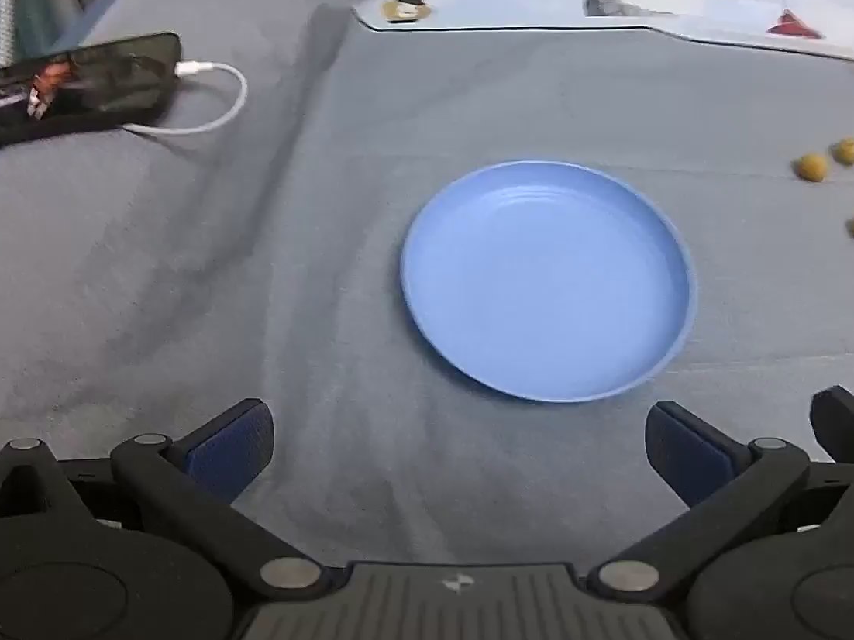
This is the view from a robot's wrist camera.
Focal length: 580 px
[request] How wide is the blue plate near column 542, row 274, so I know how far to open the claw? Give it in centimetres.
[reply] 19.7 cm
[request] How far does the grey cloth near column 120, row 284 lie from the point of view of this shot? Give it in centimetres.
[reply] 24.7 cm
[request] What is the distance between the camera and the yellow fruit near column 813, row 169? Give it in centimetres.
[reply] 44.9 cm
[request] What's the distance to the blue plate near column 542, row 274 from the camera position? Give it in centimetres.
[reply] 39.3 cm
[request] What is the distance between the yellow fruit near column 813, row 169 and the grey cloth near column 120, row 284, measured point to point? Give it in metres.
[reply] 0.534 m
